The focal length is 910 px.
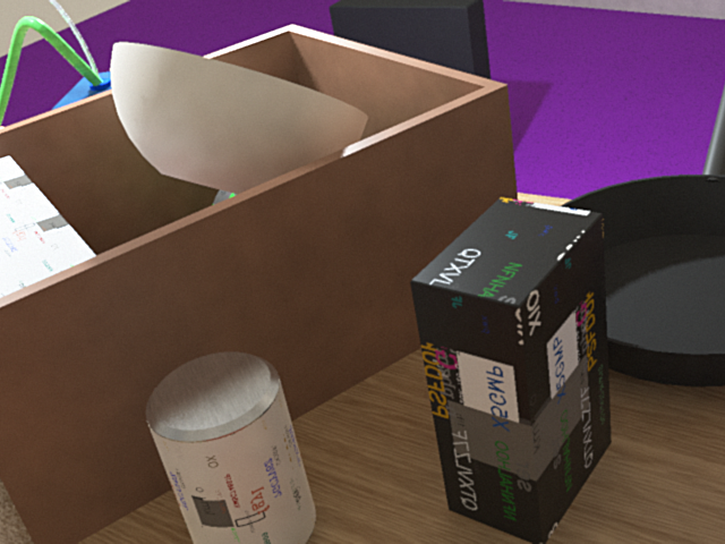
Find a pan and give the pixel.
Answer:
[714, 266]

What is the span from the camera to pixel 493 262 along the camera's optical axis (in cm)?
45.2

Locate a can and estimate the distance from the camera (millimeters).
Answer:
(231, 451), 467 millimeters

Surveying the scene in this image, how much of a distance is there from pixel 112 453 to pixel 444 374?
0.220 meters

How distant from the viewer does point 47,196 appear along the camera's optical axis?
772 mm

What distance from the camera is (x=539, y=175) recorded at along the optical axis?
2906 millimetres

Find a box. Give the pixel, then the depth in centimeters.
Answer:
(518, 363), 43.6 centimeters

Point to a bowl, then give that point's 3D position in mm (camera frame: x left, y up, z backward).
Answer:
(223, 118), at (92, 101, -598)

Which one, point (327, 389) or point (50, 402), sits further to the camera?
point (327, 389)

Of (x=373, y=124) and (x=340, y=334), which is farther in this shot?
(x=373, y=124)

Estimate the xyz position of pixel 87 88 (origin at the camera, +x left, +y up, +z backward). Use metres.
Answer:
(0.279, 0.186, -0.918)

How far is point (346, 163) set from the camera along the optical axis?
57.8cm

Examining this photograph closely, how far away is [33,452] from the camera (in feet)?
1.718

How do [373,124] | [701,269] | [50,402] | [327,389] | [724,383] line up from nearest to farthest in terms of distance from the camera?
[50,402], [724,383], [327,389], [701,269], [373,124]

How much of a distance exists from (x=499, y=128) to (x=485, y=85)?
3.2 centimetres

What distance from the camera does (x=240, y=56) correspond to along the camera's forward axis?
32.58 inches

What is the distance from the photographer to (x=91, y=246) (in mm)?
810

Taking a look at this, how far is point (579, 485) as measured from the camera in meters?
0.526

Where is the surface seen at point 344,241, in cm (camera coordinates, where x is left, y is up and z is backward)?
(1.2, 2.0, -59.9)

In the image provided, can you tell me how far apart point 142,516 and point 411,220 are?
0.862 ft

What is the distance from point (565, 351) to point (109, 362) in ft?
0.858
